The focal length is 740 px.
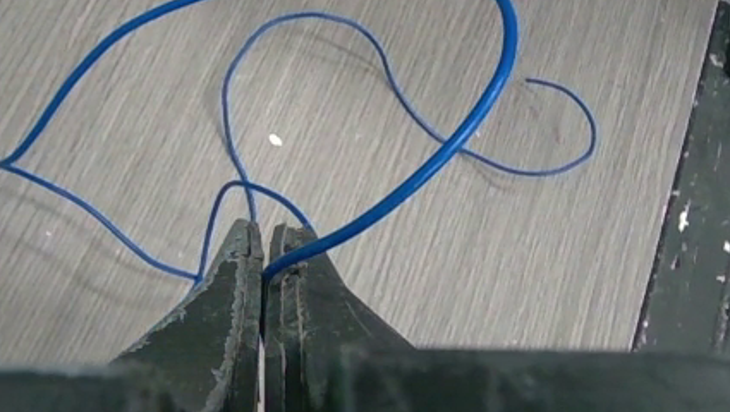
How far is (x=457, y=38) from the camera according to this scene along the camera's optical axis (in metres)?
0.351

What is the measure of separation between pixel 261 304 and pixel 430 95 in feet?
0.815

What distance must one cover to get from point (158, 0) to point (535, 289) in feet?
0.679

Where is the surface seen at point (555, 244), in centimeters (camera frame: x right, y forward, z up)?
(8.6, 35.3, -1.7)

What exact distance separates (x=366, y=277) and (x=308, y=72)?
0.090m

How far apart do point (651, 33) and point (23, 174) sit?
0.319 metres

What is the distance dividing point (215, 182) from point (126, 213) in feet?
0.122

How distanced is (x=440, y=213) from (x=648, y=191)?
0.384 ft

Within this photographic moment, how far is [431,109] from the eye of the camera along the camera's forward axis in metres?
0.339

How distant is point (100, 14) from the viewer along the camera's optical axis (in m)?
0.285

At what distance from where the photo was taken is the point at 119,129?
0.923 feet

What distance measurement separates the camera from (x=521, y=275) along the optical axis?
0.343 metres

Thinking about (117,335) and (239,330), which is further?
(117,335)

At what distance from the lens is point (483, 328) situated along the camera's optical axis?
1.084ft

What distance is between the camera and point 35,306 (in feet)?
0.851

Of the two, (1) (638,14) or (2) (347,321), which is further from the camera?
(1) (638,14)

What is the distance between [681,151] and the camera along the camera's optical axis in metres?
0.393

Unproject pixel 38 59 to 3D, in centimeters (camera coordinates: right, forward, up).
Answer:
(-12.7, 27.3, 5.7)

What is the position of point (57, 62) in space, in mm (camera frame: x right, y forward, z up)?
(-120, 276, 56)

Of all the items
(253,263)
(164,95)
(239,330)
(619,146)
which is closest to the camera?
(239,330)

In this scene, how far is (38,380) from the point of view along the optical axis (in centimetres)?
3.3

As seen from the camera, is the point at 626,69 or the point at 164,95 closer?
the point at 164,95

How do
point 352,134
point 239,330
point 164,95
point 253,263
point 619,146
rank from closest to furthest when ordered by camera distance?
point 239,330
point 253,263
point 164,95
point 352,134
point 619,146
